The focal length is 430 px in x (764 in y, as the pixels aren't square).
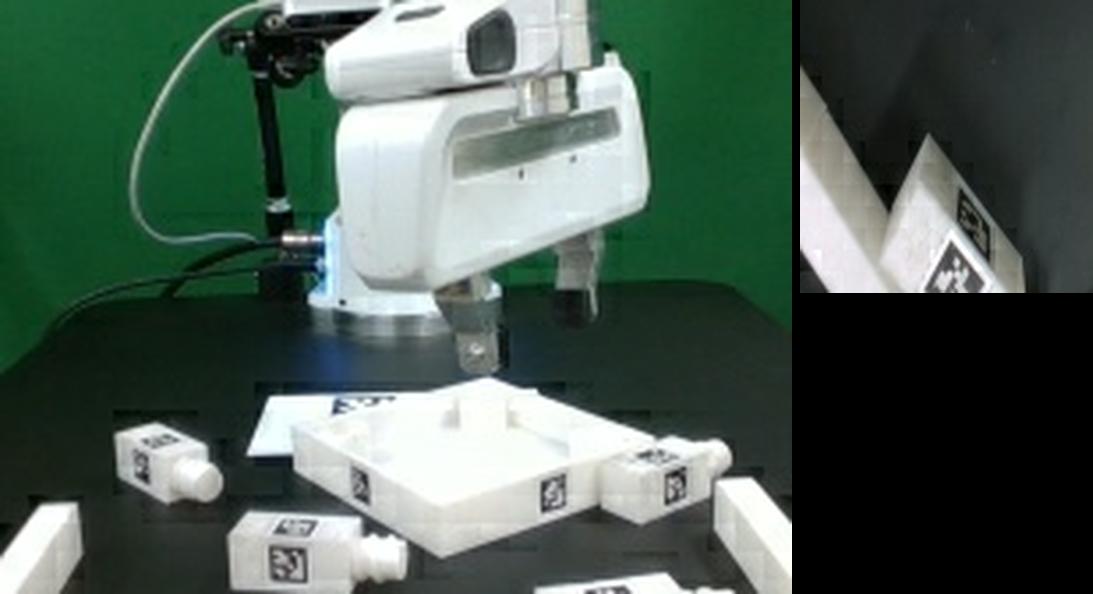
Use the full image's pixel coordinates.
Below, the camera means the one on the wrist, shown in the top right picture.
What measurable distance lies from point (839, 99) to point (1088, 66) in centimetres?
11.7

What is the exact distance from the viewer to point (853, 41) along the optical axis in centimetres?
20.3

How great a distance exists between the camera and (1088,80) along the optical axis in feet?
0.643

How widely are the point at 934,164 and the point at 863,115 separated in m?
0.037

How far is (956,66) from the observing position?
0.201 m

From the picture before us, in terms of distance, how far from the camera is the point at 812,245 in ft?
0.638

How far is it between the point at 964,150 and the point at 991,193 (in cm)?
1.9

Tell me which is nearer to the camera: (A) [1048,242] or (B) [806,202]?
(B) [806,202]

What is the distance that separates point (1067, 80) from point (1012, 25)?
0.030 metres

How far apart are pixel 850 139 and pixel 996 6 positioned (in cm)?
7.9

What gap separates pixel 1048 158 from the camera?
20.7 centimetres

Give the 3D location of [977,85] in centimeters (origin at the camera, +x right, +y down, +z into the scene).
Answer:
(1.5, -1.6, 20.2)

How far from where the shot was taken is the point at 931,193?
0.187 meters

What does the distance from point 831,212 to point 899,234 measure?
0.029 m

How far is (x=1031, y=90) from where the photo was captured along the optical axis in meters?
0.200

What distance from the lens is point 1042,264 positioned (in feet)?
0.722

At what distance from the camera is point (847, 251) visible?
0.194 metres

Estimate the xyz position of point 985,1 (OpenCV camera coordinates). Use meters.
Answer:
(0.018, -0.037, 0.193)

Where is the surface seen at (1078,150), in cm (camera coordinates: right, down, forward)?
(6.4, 0.1, 20.5)
